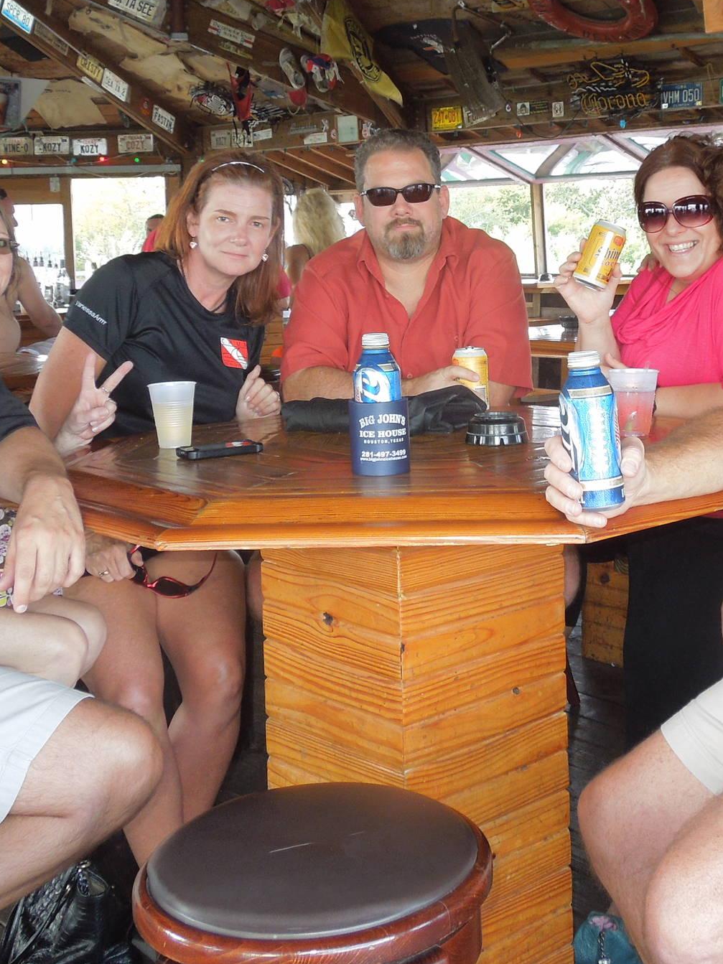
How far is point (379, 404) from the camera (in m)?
1.745
